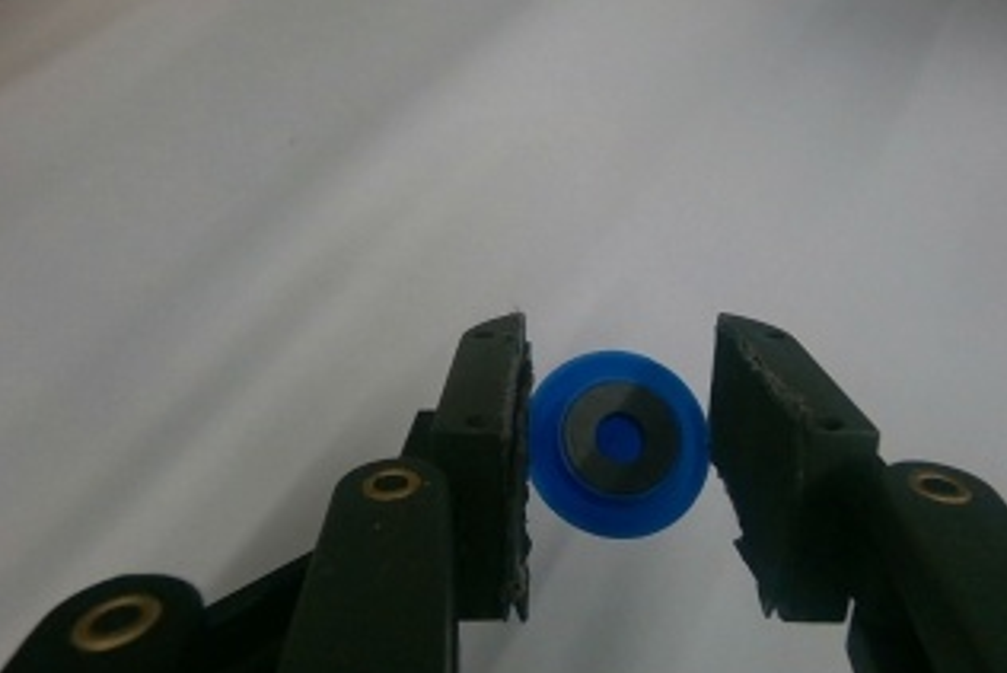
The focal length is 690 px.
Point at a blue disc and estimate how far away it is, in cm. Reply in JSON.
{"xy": [619, 422], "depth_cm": 9.0}
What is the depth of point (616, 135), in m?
0.204
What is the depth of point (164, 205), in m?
0.169
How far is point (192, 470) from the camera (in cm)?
14.0
